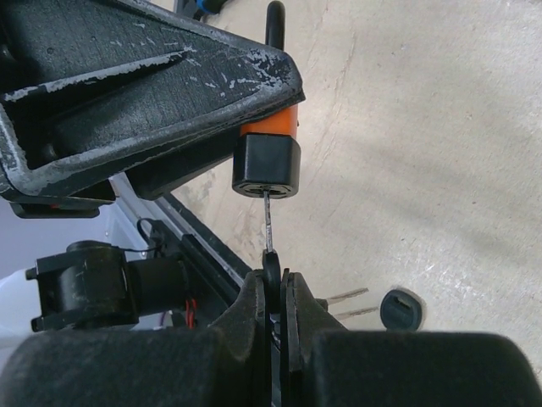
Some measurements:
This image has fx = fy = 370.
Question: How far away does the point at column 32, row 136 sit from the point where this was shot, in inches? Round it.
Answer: 4 in

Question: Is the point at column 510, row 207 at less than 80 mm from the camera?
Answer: no

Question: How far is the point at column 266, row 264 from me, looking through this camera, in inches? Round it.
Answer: 5 in

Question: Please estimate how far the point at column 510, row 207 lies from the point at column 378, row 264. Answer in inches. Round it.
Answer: 3 in

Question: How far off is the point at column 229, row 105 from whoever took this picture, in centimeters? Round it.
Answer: 11 cm

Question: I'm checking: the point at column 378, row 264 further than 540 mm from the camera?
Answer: no

